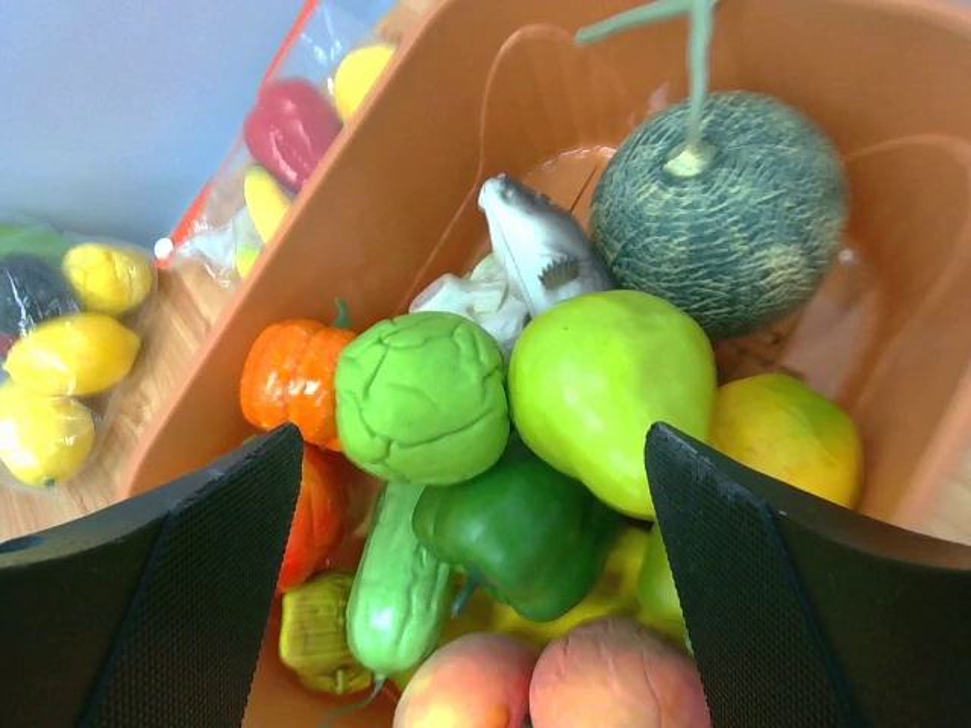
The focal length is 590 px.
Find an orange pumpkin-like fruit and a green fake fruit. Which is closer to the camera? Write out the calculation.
Orange pumpkin-like fruit: at (292, 360), depth ≈ 25.2 cm
Green fake fruit: at (612, 363), depth ≈ 18.2 cm
Depths: 18.2 < 25.2
Answer: green fake fruit
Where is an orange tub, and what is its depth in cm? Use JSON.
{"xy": [490, 91], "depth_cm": 33.6}
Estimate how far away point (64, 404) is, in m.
0.461
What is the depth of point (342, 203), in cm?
29.4
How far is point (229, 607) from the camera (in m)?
0.105
